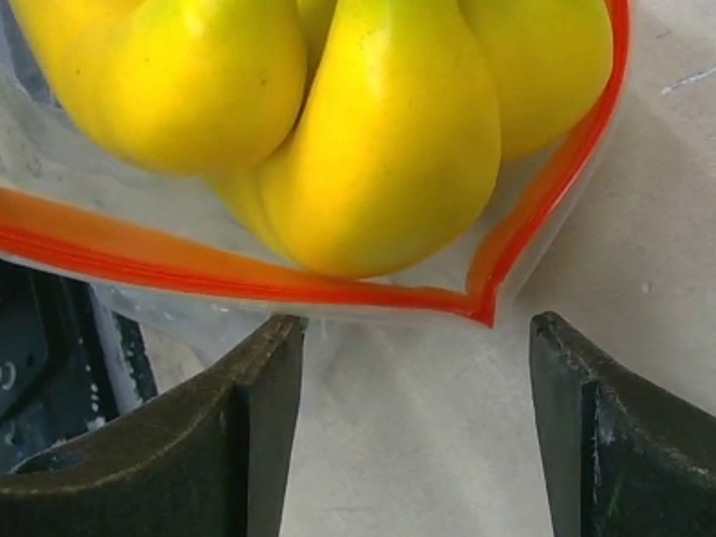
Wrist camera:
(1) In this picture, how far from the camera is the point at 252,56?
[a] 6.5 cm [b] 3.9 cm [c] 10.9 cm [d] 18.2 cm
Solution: [c]
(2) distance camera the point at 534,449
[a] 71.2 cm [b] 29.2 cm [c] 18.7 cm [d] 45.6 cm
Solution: [c]
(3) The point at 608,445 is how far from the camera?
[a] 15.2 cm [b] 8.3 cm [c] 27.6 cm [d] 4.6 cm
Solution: [b]
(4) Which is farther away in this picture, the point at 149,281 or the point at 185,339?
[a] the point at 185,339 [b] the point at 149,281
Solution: [a]
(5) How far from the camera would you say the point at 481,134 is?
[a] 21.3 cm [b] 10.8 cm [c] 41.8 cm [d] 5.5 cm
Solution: [b]
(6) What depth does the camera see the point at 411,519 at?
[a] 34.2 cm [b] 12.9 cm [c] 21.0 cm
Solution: [c]
